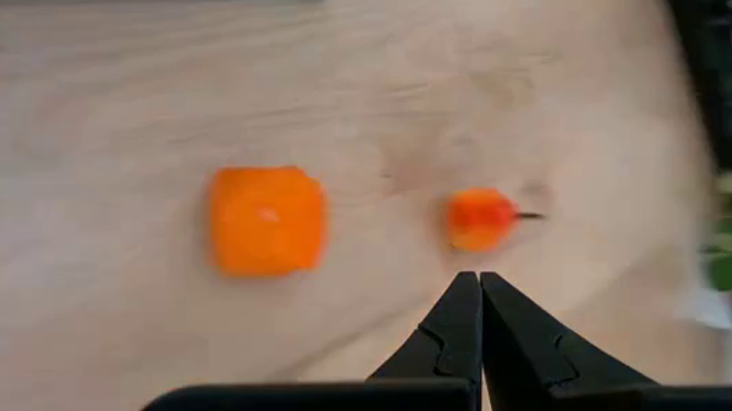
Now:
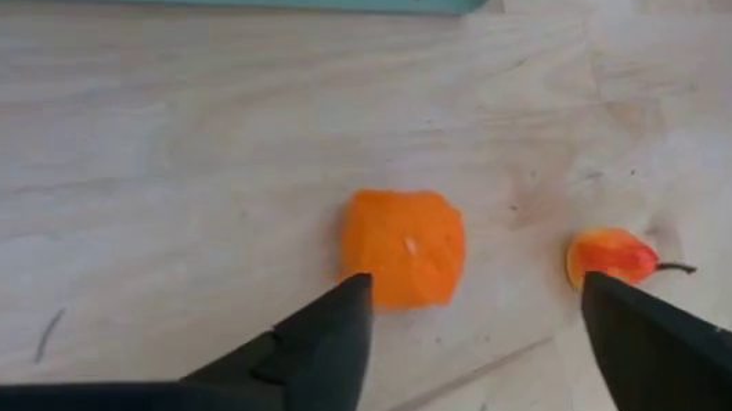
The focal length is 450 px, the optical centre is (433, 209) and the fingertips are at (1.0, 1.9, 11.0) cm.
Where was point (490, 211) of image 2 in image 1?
[363, 180]
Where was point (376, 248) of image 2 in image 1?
[235, 222]
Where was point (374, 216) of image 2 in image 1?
[231, 193]
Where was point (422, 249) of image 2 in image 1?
[282, 220]
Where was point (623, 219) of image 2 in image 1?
[498, 179]
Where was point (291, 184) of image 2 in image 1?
[153, 169]
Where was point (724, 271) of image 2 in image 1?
[597, 220]
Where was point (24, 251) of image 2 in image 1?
out of view
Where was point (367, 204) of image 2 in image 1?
[224, 182]
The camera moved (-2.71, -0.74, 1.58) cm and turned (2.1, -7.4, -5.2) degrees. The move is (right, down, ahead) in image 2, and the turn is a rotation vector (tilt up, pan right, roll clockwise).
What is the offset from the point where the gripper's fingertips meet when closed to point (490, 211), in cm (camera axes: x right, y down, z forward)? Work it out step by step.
Same point in image 1: (363, 180)
Lens distortion: small
Without the rotation = (363, 180) rotated by (-2.1, 7.4, 5.2) degrees = (424, 193)
Shift in x = 424 - 490 = -66 px
Pixels from centre = 424 - 433 = -9 px
Depth = (focal length * move right - pixels from centre * move ahead) / shift = (450 * (-2.71) - (-9) * 1.58) / (-66) = (-1219.5 - (-14.22)) / (-66) = -1205.28 / (-66) = 18.3 cm
Right of the camera = (x - centre x) * depth / focal length = (490 - 433) * 18.3 / 450 = 2.3 cm
Down from the camera = (y - centre y) * depth / focal length = (211 - 209) * 18.3 / 450 = 0.1 cm
Offset = (right, down, depth) - fingertips = (2.3, 0.1, 18.3) - (1.0, 1.9, 11.0) = (1.3, -1.8, 7.3) cm
Between the fingers? no
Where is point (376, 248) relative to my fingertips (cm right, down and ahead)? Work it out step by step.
Same point in image 1: (235, 222)
Lens distortion: small
Without the rotation = (235, 222) rotated by (-2.1, 7.4, 5.2) degrees = (300, 223)
Shift in x = 300 - 376 = -76 px
Pixels from centre = 300 - 433 = -133 px
Depth = (focal length * move right - pixels from centre * move ahead) / shift = (450 * (-2.71) - (-133) * 1.58) / (-76) = (-1219.5 - (-210.14)) / (-76) = -1009.36 / (-76) = 13.3 cm
Right of the camera = (x - centre x) * depth / focal length = (376 - 433) * 13.3 / 450 = -1.7 cm
Down from the camera = (y - centre y) * depth / focal length = (248 - 209) * 13.3 / 450 = 1.2 cm
Offset = (right, down, depth) - fingertips = (-1.7, 1.2, 13.3) - (1.0, 1.9, 11.0) = (-2.7, -0.7, 2.3) cm
Between the fingers? no
